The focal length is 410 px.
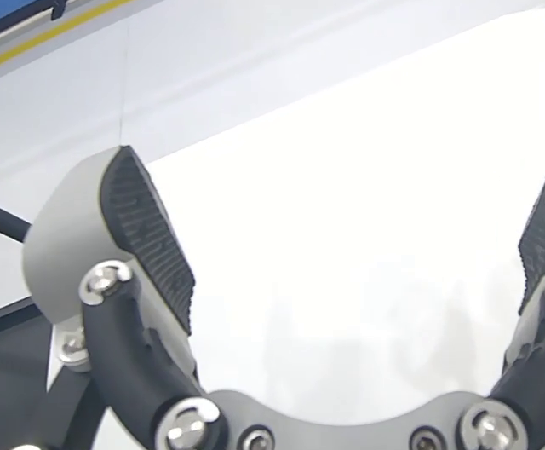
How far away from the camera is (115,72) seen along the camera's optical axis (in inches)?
67.16

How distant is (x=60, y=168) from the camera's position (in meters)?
1.55

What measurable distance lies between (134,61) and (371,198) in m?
1.68

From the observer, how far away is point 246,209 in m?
0.33

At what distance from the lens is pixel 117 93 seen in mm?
1635

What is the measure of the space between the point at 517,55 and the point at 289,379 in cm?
29.1

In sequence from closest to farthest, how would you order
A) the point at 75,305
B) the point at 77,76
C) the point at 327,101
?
the point at 75,305
the point at 327,101
the point at 77,76

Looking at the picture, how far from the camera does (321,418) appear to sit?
24.5 centimetres

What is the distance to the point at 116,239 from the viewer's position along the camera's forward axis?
10.3cm

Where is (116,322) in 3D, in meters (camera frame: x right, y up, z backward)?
(-0.030, -0.019, -0.089)

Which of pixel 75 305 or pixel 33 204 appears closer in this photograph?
pixel 75 305

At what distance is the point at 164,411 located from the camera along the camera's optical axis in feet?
0.26

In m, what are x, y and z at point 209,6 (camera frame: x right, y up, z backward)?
(-0.282, 0.932, -1.681)

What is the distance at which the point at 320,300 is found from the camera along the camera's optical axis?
273 mm

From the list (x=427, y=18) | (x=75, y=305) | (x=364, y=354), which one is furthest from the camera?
(x=427, y=18)

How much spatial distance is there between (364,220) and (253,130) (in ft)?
0.45

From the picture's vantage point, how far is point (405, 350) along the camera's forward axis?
23.9 cm

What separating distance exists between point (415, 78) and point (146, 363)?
30.7 centimetres

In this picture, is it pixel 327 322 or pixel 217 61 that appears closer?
pixel 327 322

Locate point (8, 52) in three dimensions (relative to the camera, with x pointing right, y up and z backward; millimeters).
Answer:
(-1357, 884, -2169)

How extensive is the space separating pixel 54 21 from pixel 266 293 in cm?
243.8

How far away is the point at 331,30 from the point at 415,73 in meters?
1.16
